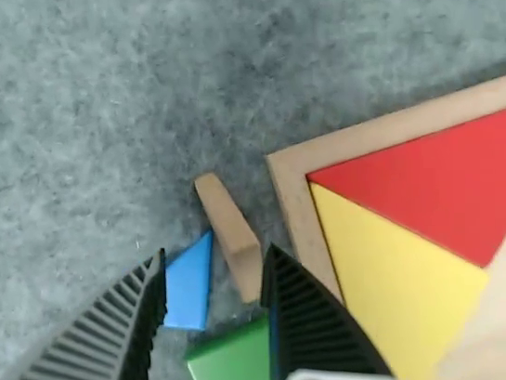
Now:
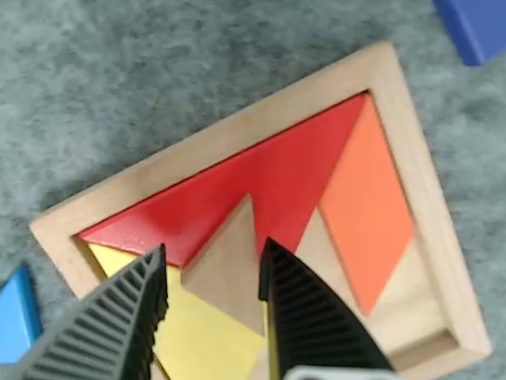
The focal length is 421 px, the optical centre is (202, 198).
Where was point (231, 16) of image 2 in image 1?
[413, 8]
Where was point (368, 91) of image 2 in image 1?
out of view
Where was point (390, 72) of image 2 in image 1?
out of view
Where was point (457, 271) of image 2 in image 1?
out of view
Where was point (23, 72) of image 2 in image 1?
[227, 49]
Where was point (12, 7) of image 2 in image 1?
out of view
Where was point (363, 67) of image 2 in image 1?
out of view
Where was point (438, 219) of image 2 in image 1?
out of view
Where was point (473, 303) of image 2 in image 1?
out of view
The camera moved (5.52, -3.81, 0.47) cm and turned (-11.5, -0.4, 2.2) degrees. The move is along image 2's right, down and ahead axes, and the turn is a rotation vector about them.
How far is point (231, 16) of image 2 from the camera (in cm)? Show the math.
In image 1: (413, 8)
Lens distortion: small
With the camera's turn undone = (413, 8) rotated by (11.5, 0.4, -2.2) degrees = (433, -116)
Shift in x = 433 - 231 = 202 px
Pixels from centre = 433 - 202 = 231 px
Depth = (focal length * move right - pixels from centre * move ahead) / shift = (421 * 5.52 - 231 * 0.47) / 202 = (2323.92 - 108.57) / 202 = 2215.35 / 202 = 11.0 cm
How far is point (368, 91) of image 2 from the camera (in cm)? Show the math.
In image 1: out of view, so can't triangulate
Depth ~ 11.1 cm
